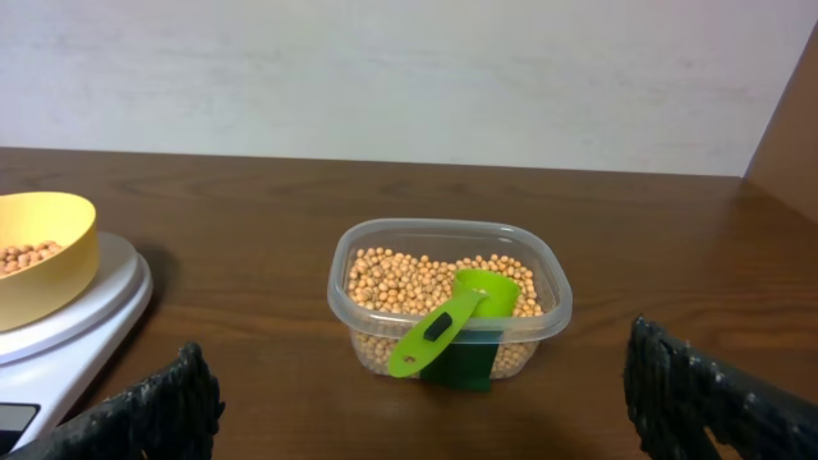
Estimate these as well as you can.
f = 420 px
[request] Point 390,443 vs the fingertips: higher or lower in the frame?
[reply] lower
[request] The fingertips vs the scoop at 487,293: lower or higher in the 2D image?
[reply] lower
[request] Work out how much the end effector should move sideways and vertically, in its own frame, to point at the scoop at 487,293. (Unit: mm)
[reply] 55mm to the right, then 87mm down
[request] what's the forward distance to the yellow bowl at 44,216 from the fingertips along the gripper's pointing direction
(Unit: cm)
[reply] about 22.1cm
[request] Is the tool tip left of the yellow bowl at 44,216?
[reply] no
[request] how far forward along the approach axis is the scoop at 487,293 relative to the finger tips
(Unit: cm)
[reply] about 16.7cm
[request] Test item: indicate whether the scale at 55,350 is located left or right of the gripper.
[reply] left
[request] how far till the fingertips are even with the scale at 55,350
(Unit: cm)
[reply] about 13.8cm
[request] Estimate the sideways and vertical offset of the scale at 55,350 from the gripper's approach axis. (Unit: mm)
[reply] 230mm to the left, then 114mm down
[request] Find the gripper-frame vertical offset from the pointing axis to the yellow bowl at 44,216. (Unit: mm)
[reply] 54mm down
